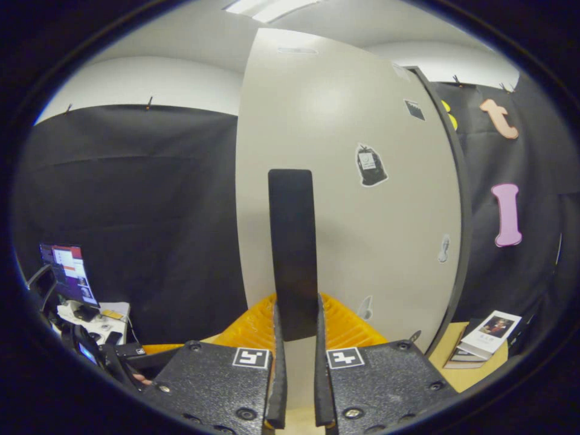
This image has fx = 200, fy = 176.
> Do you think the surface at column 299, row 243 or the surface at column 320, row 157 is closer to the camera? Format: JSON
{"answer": "surface at column 299, row 243"}
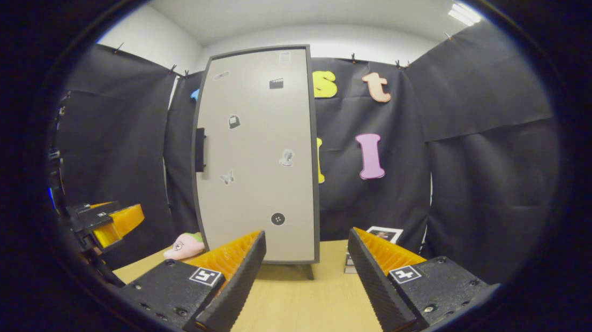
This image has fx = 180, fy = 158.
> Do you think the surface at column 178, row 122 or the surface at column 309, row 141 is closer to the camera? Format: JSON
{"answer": "surface at column 309, row 141"}
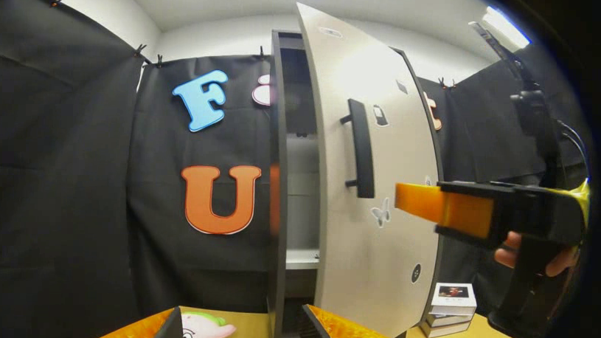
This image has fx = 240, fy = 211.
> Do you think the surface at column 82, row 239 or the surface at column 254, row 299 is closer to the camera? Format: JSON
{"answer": "surface at column 82, row 239"}
